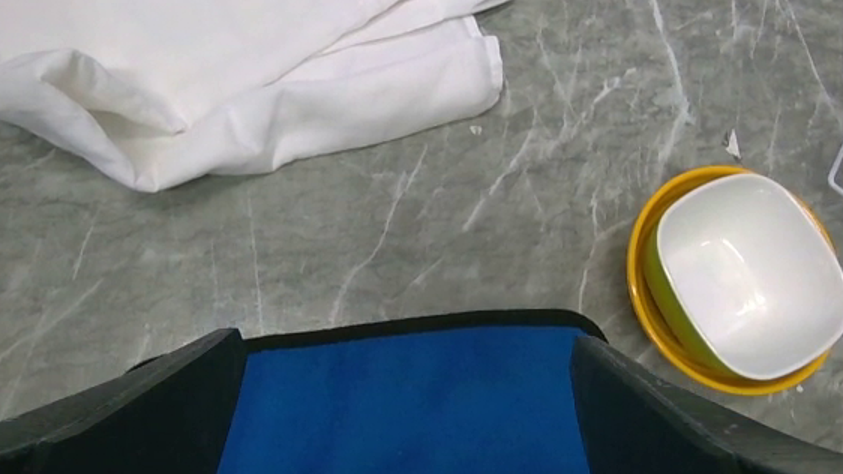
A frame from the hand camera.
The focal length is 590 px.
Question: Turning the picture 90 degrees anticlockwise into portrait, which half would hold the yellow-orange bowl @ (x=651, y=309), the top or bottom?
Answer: Top.

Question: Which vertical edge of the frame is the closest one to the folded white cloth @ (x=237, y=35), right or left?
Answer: Left.

